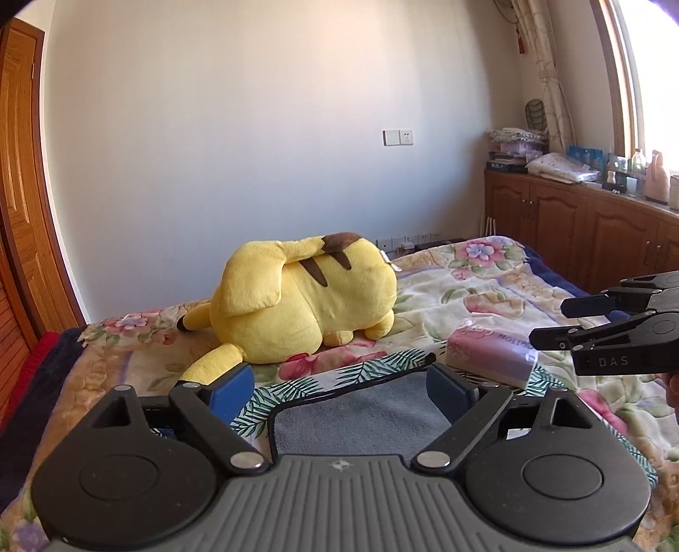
What distance is there between the surface at (485,101) and the surface at (285,25)? Answer: Approx. 1232 mm
In terms of depth, which comes first from the camera: the surface at (465,431) or the surface at (481,120)? Answer: The surface at (465,431)
dist the surface at (248,220) to the surface at (465,431)? Answer: Approx. 1565 mm
